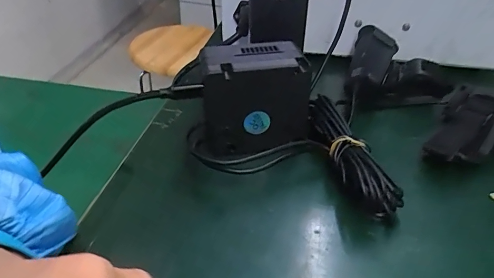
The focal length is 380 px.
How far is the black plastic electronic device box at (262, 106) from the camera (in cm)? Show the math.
Endpoints: (254, 43), (254, 154)
True span: about 8.6 cm
Apparent span = 154 - 43 = 111 px
Distance = focal length * true span / apparent span = 380 * 8.6 / 111 = 29.4 cm
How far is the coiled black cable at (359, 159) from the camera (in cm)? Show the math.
Endpoints: (309, 107), (393, 216)
True span: about 9.5 cm
Apparent span = sqrt((393 - 309)^2 + (216 - 107)^2) = 138 px
Distance = focal length * true span / apparent span = 380 * 9.5 / 138 = 26.2 cm
